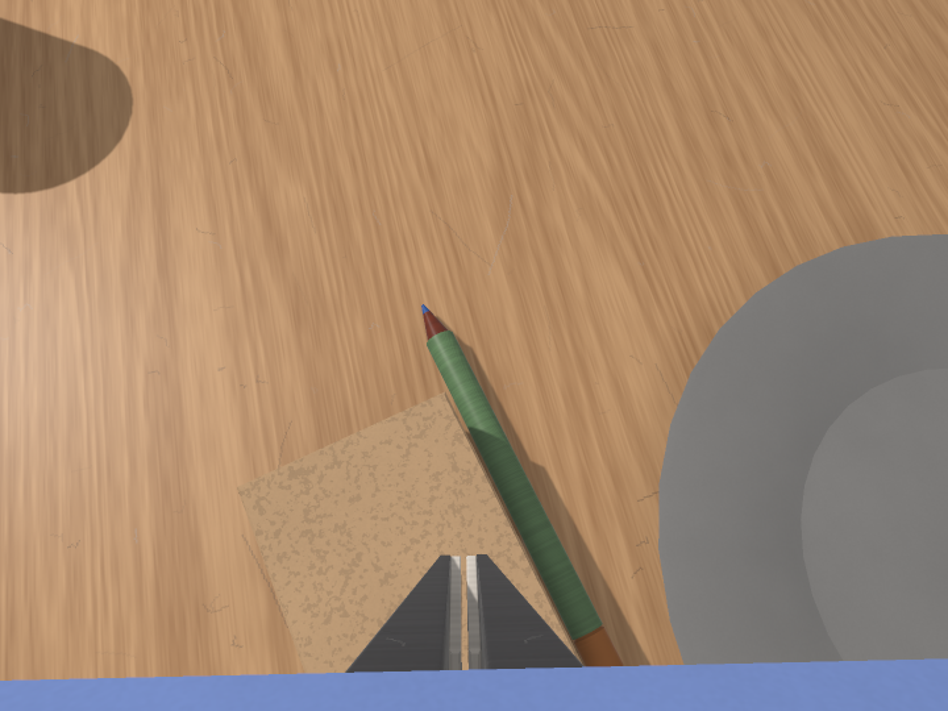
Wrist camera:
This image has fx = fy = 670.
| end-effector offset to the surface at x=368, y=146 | Left: 3.8 cm; up: 8.7 cm; forward: 17.9 cm |
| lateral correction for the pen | Right |
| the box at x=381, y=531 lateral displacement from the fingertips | Left: 2.3 cm |
